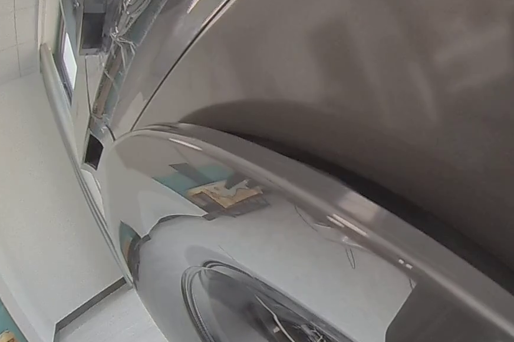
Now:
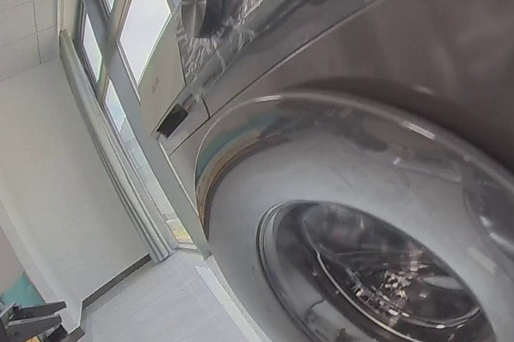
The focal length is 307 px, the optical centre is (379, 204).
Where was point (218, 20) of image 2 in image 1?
[103, 30]
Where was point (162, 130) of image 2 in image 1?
[89, 162]
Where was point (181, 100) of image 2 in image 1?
[93, 130]
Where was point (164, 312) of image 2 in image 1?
[135, 341]
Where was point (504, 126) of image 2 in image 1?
[502, 192]
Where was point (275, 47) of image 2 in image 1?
[155, 61]
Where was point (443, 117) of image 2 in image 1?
[385, 170]
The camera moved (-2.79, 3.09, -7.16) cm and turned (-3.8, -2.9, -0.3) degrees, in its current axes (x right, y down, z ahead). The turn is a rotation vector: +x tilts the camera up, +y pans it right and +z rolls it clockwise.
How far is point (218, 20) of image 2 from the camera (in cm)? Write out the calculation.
In image 1: (103, 30)
Lens distortion: too large to triangulate
Depth ≈ 19.4 cm
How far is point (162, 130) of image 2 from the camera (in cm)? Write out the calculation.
In image 1: (89, 162)
Lens distortion: too large to triangulate
Depth ≈ 35.7 cm
